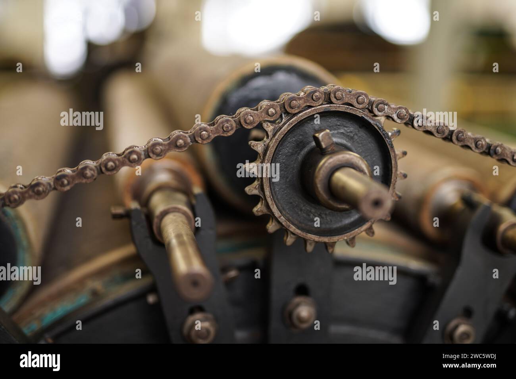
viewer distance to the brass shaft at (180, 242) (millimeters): 480
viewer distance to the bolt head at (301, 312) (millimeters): 610
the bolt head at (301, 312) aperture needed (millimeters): 26
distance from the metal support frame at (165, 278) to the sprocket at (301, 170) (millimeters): 141
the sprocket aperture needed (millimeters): 113
